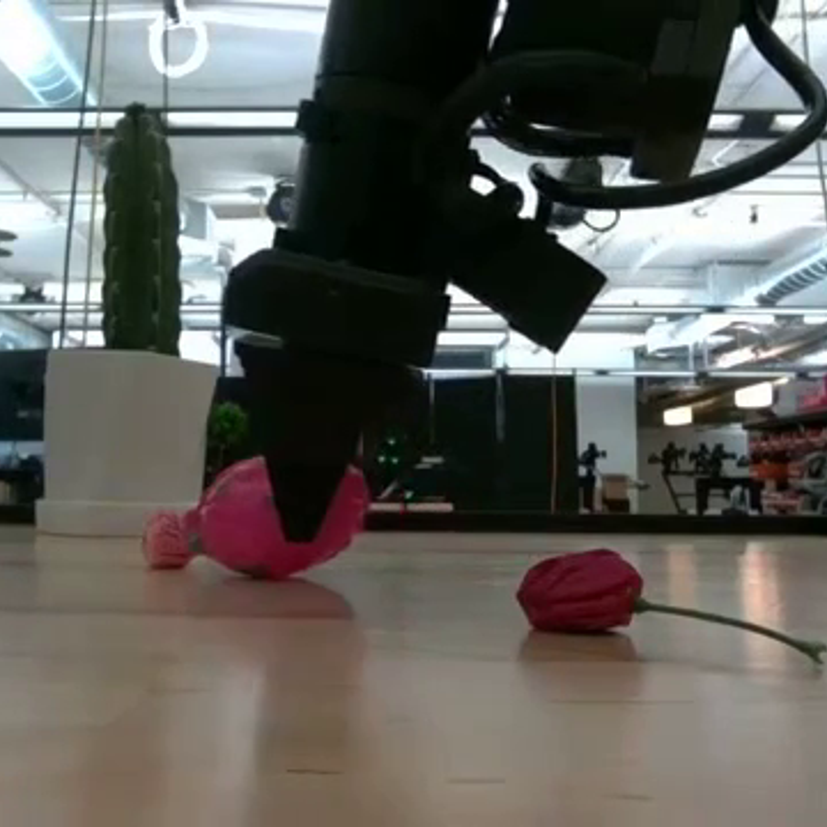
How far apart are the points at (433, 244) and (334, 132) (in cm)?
4.9
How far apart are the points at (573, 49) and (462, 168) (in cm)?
4.8
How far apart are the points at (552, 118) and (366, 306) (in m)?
0.109
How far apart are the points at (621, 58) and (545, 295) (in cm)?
7.3
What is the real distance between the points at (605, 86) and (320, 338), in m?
0.120
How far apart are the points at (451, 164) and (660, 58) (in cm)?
6.7
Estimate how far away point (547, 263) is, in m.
0.247
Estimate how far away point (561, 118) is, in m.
0.241
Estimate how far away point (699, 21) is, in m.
0.207
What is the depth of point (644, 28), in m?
0.212
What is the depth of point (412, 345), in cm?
18.6
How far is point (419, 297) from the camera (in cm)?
18.4
